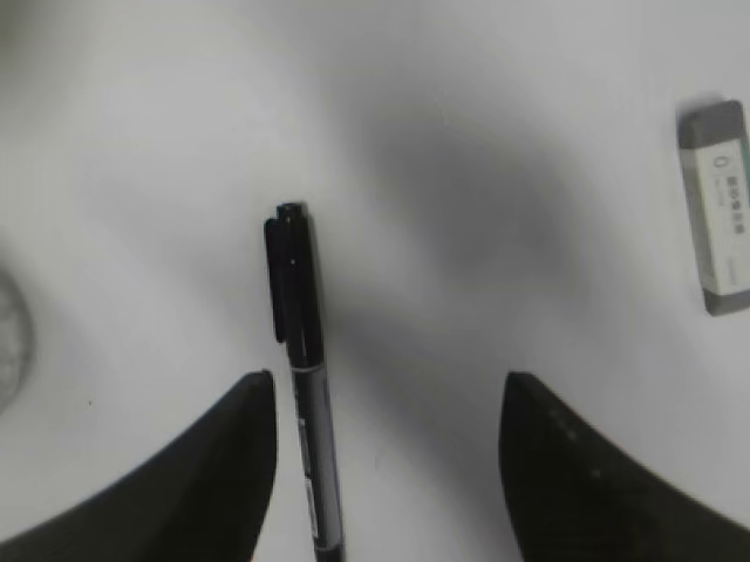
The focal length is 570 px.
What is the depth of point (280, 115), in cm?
17.2
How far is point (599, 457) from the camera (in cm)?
8.5
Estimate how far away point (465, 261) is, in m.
0.18
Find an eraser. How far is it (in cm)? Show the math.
Pixel: (711, 134)
Endpoints: (709, 106), (733, 311)
Size in the image = sqrt((733 - 709)**2 + (311 - 106)**2) = 206 px
Real size ~ 6.5 cm
Depth = focal length * real size / size in the image = 570 * 6.5 / 206 = 18.0 cm
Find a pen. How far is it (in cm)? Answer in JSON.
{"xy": [298, 328], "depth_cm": 17.8}
